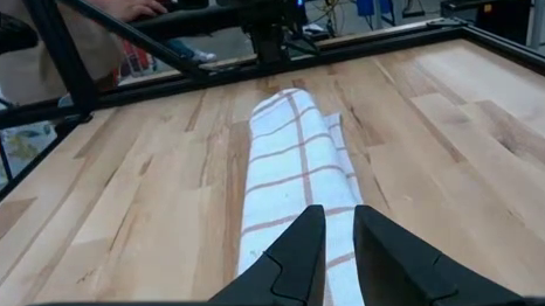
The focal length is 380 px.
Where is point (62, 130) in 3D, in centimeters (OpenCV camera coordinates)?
(-37.5, -4.1, 71.5)

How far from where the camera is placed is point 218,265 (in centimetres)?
30.2

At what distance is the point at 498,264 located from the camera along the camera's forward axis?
24.6cm

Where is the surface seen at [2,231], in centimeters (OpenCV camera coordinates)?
(-27.1, 8.0, 40.5)

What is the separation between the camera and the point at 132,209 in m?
0.40

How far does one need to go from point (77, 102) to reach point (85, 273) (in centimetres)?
51.3

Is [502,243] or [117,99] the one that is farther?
[117,99]

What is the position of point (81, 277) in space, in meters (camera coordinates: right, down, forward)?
(-0.155, 0.102, 0.321)

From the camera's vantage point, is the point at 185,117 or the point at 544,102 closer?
the point at 544,102

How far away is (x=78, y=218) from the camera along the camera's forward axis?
0.40 meters

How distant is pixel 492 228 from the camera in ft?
0.90

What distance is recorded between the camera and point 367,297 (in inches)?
3.49

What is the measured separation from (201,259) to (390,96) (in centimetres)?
35.2

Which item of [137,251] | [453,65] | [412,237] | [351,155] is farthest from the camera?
[453,65]

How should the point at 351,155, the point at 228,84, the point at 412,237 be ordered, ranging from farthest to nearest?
1. the point at 228,84
2. the point at 351,155
3. the point at 412,237

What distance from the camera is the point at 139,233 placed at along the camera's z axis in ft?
1.18

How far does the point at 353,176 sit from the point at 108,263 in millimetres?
232

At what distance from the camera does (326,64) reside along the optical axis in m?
0.71

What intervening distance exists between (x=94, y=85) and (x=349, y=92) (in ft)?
1.61

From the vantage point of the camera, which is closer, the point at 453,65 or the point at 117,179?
the point at 117,179

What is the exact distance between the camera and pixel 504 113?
419mm

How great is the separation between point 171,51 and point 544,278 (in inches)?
26.39

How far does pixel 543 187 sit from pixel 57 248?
0.43 metres
